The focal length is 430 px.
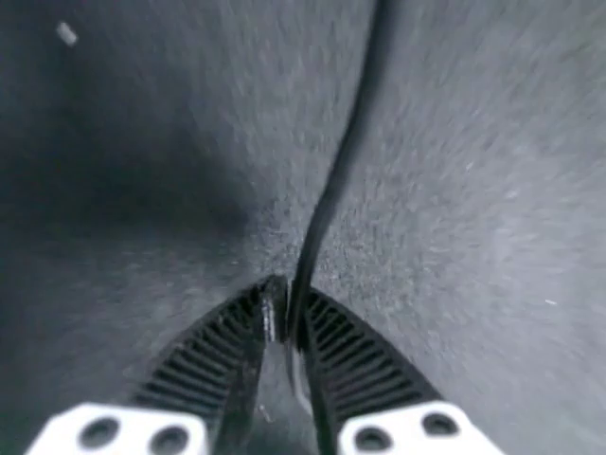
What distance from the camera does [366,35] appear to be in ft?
0.460

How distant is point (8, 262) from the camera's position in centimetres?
16.6

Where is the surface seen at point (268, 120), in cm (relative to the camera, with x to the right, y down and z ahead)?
(-1.6, -3.7, 14.8)

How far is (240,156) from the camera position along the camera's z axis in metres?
0.152

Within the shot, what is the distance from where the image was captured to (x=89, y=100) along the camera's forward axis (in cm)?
15.1

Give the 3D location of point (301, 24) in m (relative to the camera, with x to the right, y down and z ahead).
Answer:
(-0.004, -0.067, 0.140)

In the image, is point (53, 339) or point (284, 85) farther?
point (53, 339)

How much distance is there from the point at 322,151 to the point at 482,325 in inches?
3.44

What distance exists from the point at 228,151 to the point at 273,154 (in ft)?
0.052

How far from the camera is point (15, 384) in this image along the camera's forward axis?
0.178 meters

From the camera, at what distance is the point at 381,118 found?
0.478ft

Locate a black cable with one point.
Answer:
(333, 185)

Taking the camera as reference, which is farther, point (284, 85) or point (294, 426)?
point (294, 426)

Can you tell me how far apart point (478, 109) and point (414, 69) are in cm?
2.5

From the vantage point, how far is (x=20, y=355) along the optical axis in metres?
0.175

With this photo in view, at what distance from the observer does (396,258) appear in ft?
0.512
